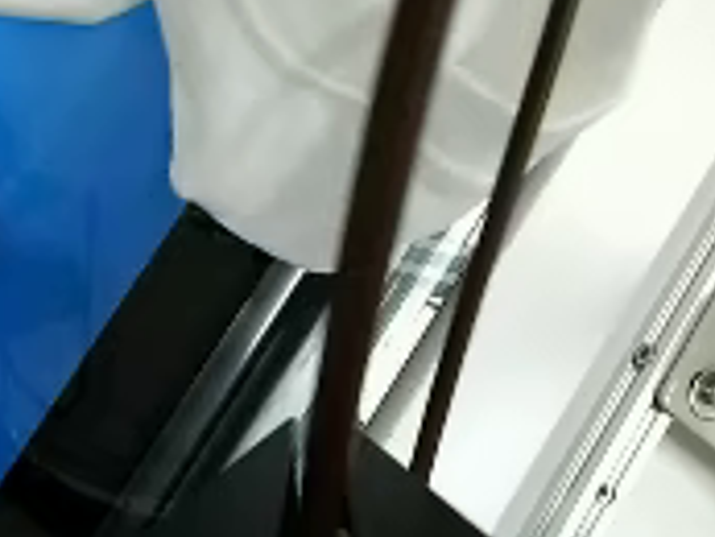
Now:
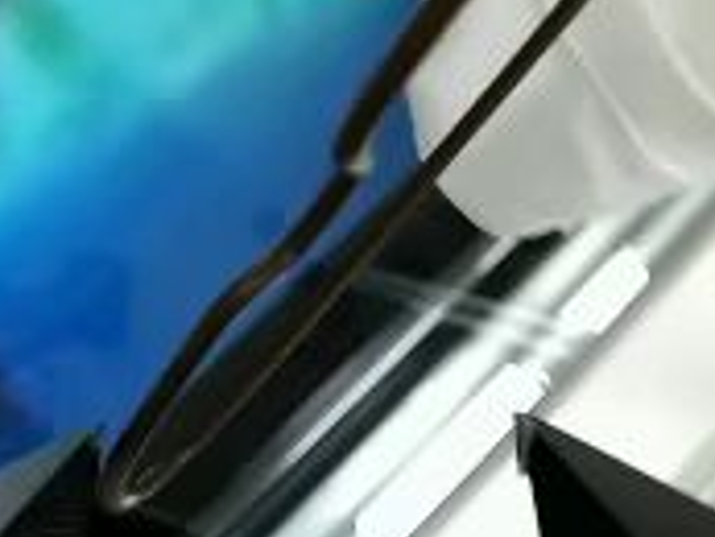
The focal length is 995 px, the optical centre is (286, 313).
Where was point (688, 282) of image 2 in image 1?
[529, 233]
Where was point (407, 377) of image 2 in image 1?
[239, 409]
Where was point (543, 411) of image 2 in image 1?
[397, 406]
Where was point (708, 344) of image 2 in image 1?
[564, 292]
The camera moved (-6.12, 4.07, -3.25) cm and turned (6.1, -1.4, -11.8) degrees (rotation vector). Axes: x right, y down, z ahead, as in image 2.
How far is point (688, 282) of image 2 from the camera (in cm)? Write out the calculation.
Match in image 1: (529, 233)
Lens distortion: small
With the camera's turn undone = (529, 233) rotated by (-6.1, 1.4, 11.8) degrees = (555, 392)
Shift in x = 555 - 688 = -133 px
Pixels from centre = 555 - 286 = 269 px
Depth = (focal length * move right - pixels from centre * move ahead) / shift = (995 * (-6.12) - 269 * (-3.25)) / (-133) = (-6089.4 - (-874.25)) / (-133) = -5215.15 / (-133) = 39.2 cm
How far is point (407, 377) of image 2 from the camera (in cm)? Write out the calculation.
Match in image 1: (239, 409)
Lens distortion: small
With the camera's turn undone = (239, 409) rotated by (-6.1, 1.4, 11.8) degrees = (233, 507)
Shift in x = 233 - 407 = -174 px
Pixels from centre = 233 - 286 = -53 px
Depth = (focal length * move right - pixels from centre * move ahead) / shift = (995 * (-6.12) - (-53) * (-3.25)) / (-174) = (-6089.4 - 172.25) / (-174) = -6261.65 / (-174) = 36.0 cm
